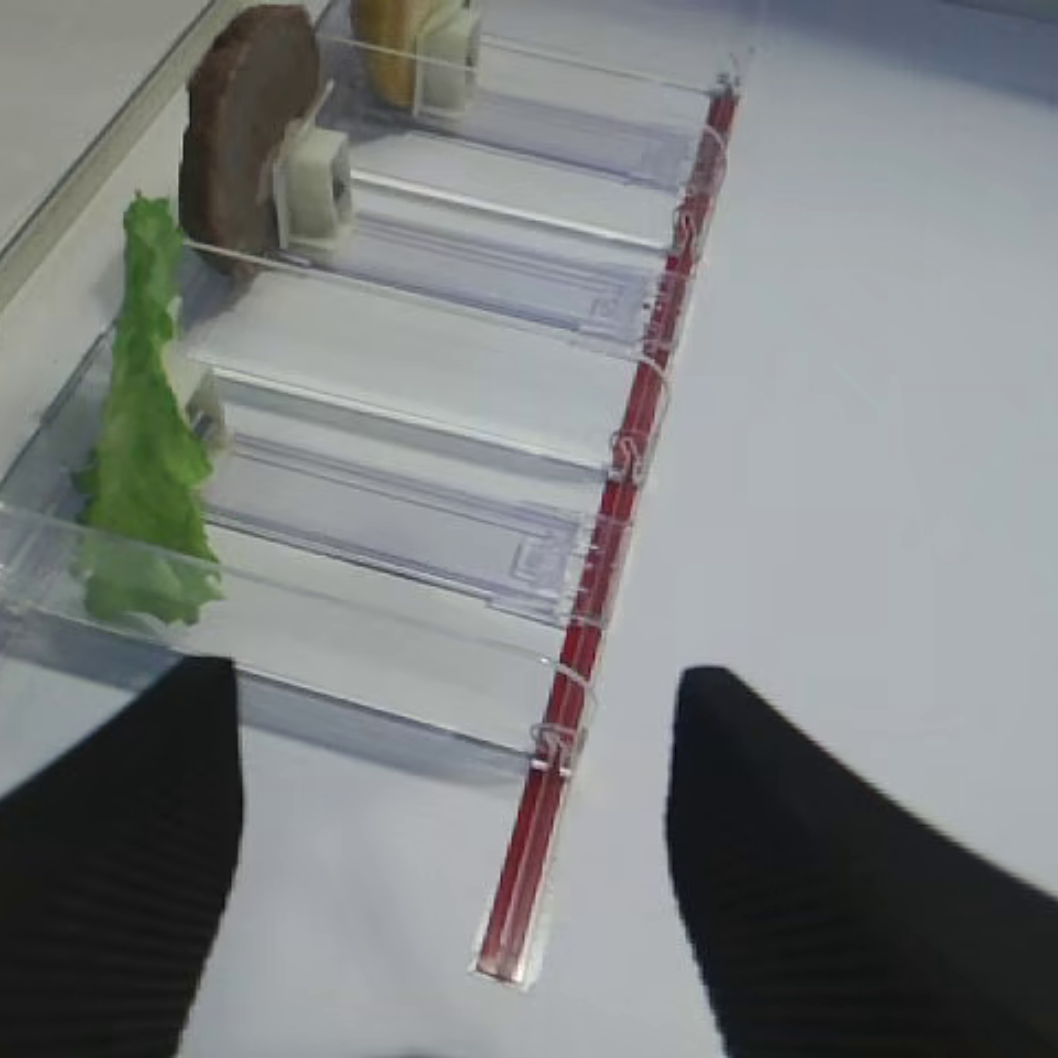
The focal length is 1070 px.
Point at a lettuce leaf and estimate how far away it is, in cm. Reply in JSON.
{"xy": [148, 468], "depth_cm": 26.9}
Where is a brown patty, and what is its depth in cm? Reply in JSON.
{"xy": [256, 78], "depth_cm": 33.9}
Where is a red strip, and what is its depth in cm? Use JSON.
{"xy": [541, 805], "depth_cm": 28.9}
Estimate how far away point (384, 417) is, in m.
0.37
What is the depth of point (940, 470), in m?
0.37
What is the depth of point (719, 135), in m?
0.47
